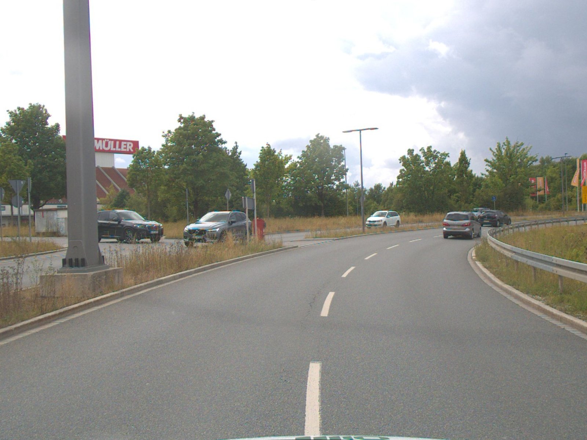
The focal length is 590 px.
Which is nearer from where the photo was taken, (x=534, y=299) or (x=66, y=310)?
(x=66, y=310)

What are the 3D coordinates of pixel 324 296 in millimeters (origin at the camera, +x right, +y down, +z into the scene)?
(587, 1401, 11331)

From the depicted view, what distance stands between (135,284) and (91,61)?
446 centimetres

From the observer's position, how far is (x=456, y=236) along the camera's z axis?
124ft

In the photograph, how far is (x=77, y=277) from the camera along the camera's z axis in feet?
36.8

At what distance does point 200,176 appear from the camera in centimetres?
6513

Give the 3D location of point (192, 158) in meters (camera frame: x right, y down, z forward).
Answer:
(-10.32, -5.98, 61.14)

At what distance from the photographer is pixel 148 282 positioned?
41.7ft

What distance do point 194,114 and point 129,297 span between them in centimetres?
5490

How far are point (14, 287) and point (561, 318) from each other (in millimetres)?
8325

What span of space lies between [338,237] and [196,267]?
18668mm

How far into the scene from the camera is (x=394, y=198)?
257ft

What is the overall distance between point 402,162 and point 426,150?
11.7ft

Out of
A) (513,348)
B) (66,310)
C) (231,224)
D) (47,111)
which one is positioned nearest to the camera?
(513,348)

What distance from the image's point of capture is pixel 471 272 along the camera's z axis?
1671cm

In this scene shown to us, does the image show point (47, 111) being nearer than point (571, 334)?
No

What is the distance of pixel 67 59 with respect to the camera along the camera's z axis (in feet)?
39.0

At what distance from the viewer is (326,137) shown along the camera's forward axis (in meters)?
70.4

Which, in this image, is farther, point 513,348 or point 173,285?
point 173,285

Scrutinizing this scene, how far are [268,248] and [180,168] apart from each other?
39727 mm

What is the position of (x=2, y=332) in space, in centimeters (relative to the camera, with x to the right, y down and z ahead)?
(-346, 128, 717)

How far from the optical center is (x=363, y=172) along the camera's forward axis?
40541 millimetres

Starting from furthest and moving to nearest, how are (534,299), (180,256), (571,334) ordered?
(180,256)
(534,299)
(571,334)
